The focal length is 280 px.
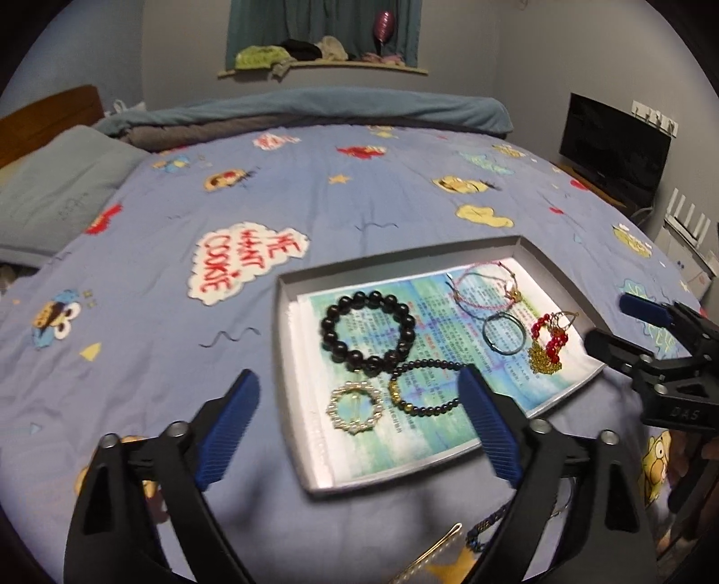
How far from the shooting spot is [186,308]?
0.817 feet

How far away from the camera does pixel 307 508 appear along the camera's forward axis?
5.38 inches

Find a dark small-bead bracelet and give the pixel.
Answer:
(423, 389)

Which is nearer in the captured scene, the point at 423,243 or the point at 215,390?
the point at 215,390

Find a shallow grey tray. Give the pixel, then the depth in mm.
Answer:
(288, 351), 217 mm

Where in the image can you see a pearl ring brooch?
(357, 407)

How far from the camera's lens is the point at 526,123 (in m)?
1.471

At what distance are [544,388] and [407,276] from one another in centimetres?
17.8

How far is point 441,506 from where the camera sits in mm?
135

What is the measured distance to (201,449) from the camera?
0.059m

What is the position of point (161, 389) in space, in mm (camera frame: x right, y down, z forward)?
(-172, 80, 185)

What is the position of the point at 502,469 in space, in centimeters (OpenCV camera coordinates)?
(4.3, 5.2, 6.4)

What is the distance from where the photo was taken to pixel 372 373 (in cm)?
21.0

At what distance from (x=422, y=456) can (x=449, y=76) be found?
8.354ft

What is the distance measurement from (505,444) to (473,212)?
40.9cm

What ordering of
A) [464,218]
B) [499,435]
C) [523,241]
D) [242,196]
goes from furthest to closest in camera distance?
[242,196] > [464,218] > [523,241] > [499,435]

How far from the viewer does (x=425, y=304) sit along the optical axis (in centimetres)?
26.5

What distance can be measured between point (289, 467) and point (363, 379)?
87 mm

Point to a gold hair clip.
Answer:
(433, 550)

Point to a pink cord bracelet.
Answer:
(485, 288)

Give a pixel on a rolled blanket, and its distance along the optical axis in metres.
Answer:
[315, 108], 0.853 metres

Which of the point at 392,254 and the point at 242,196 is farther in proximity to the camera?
the point at 242,196

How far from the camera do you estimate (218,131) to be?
76.6cm
